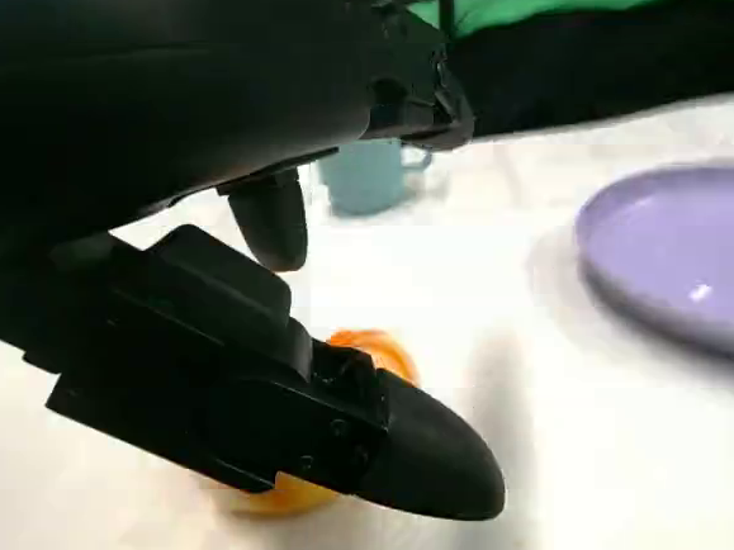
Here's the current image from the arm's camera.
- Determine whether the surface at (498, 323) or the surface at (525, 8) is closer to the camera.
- The surface at (498, 323)
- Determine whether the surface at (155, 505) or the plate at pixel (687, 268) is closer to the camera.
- The surface at (155, 505)
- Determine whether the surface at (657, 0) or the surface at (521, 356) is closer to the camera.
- The surface at (521, 356)
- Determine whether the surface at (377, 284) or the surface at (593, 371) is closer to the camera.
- The surface at (593, 371)
